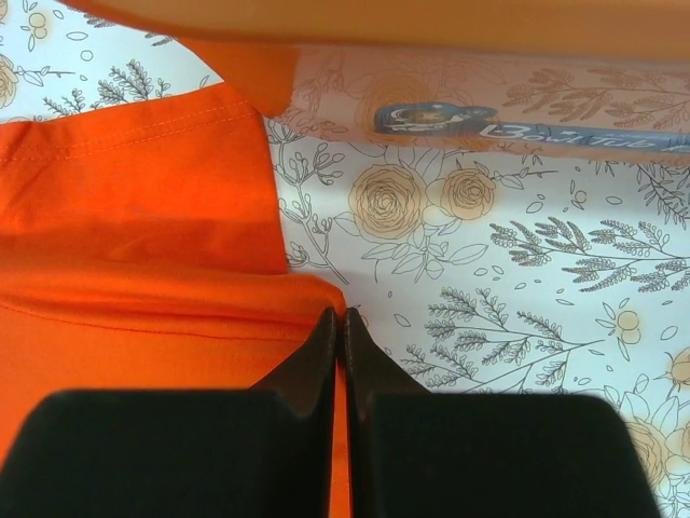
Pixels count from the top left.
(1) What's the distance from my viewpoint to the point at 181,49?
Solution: 21.8 cm
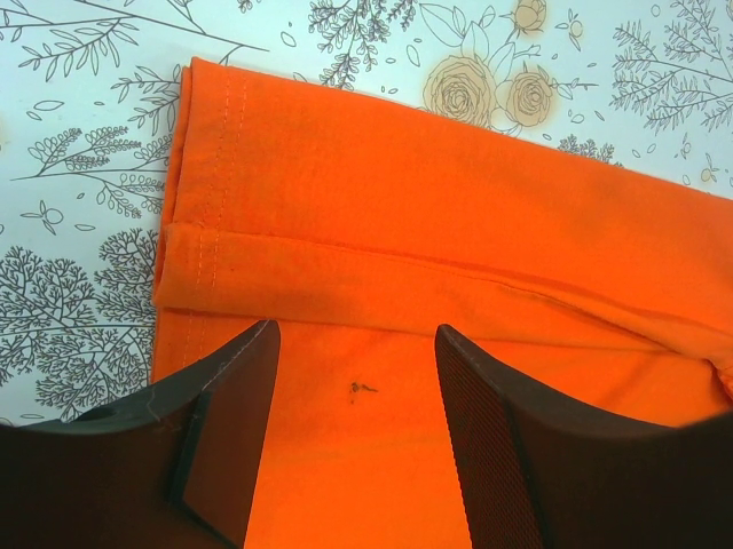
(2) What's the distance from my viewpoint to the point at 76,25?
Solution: 15.6 cm
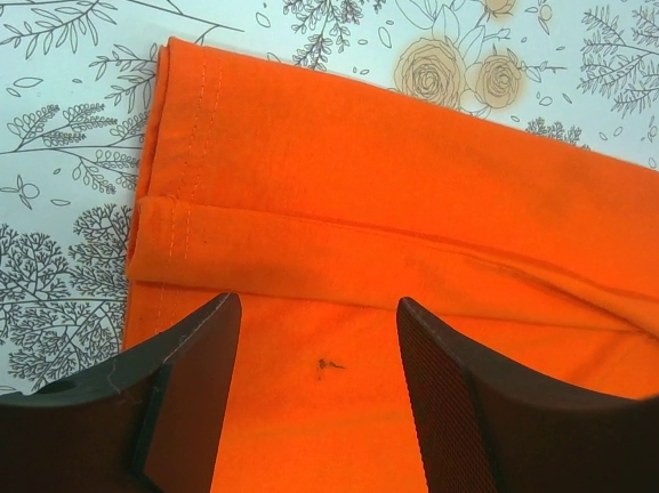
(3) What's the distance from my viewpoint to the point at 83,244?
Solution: 17.6 cm
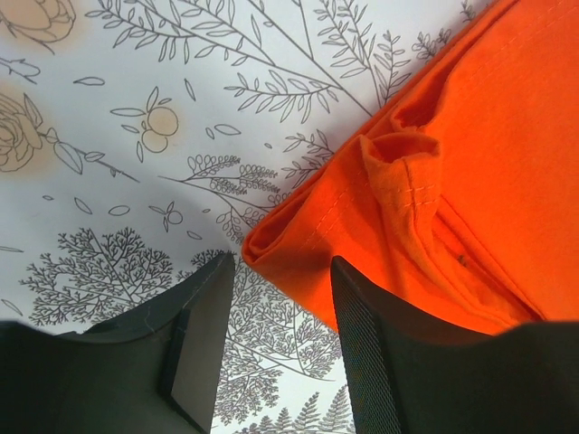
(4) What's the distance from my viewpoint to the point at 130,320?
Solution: 7.8 cm
